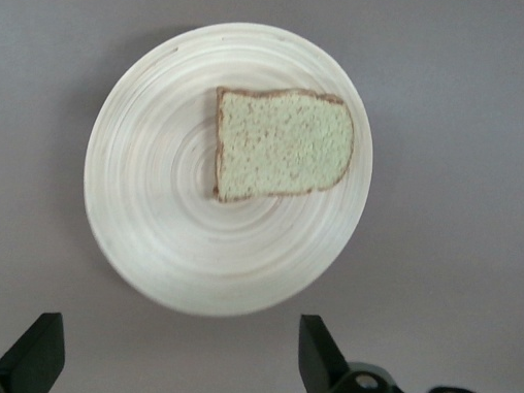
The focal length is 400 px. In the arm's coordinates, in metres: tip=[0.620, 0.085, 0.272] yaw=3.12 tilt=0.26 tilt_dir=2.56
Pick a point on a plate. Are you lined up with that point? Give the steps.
Plate: pixel (162, 194)
Where the gripper would land: (140, 195)
Offset right in the image ≈ 0.022 m
Offset up in the image ≈ -0.003 m
Image right, in the arm's axes = (cos(yaw), sin(yaw)) = (cos(3.12), sin(3.12)) = (-1.000, 0.022)
Image up, in the arm's axes = (-sin(yaw), cos(yaw)) = (-0.022, -1.000)
Move = offset right × image right + offset up × image up = 0.022 × (-1.000, 0.022) + (-0.003) × (-0.022, -1.000) = (-0.022, 0.003) m
Goal = tip + move = (0.620, 0.085) + (-0.022, 0.003) = (0.598, 0.088) m
Length of the move = √((-0.022)² + 0.003²) = 0.022 m
Lined up (within 0.02 m)? 0.022 ≥ 0.02, so no
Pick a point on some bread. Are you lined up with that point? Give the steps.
Bread: pixel (285, 144)
Where the gripper would land: (140, 195)
Offset right in the image ≈ 0.147 m
Offset up in the image ≈ 0.046 m
Image right, in the arm's axes = (cos(yaw), sin(yaw)) = (cos(3.12), sin(3.12)) = (-1.000, 0.022)
Image up, in the arm's axes = (-sin(yaw), cos(yaw)) = (-0.022, -1.000)
Move = offset right × image right + offset up × image up = 0.147 × (-1.000, 0.022) + 0.046 × (-0.022, -1.000) = (-0.148, -0.043) m
Goal = tip + move = (0.620, 0.085) + (-0.148, -0.043) = (0.472, 0.042) m
Length of the move = √((-0.148)² + (-0.043)²) = 0.154 m
Lined up (within 0.02 m)? 0.154 ≥ 0.02, so no
